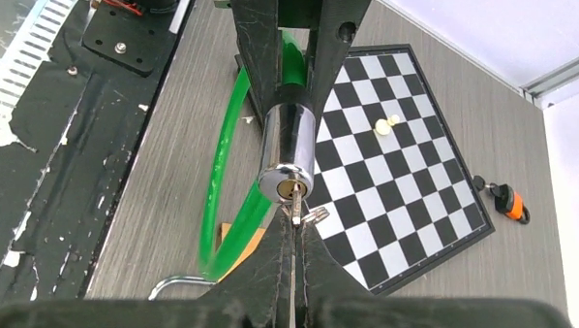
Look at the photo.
- farther object (the surface at (115, 290) | the surface at (461, 83)): the surface at (461, 83)
- the surface at (503, 128) z distance from camera: 75.1 centimeters
- the surface at (503, 26) distance from viewpoint: 79.0 centimeters
- depth at the surface at (362, 172): 51.3 centimeters
- d(the surface at (461, 83), the surface at (503, 128)): 11.8 centimeters
- closer one (the surface at (280, 115), the surface at (455, 91)): the surface at (280, 115)
- line length the surface at (280, 115) to the surface at (455, 91): 61.8 centimeters
- measured distance the surface at (115, 290) to the surface at (503, 26): 79.6 centimeters
